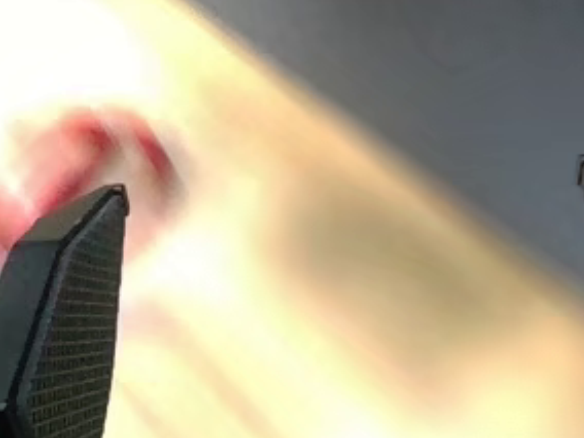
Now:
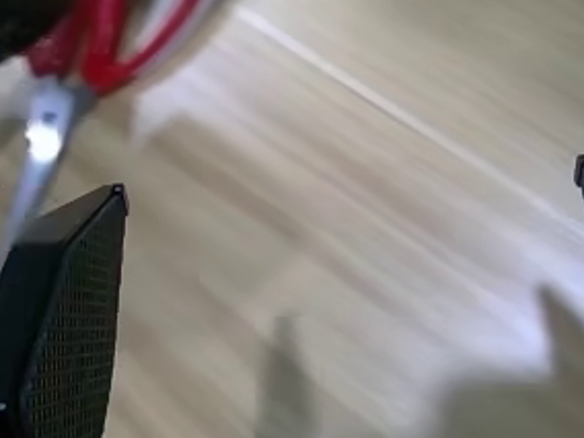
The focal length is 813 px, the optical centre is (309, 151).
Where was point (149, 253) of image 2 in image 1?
hidden
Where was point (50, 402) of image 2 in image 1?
on the gripper
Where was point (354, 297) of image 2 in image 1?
out of view
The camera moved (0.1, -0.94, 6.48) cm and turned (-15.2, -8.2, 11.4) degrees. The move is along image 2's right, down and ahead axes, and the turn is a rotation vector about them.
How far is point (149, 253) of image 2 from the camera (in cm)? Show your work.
Same point in image 1: hidden, so can't triangulate
Depth ~ 26.4 cm
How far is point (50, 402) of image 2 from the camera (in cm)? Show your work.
Same point in image 1: it moves with the camera, so can't triangulate
Depth ~ 8.9 cm
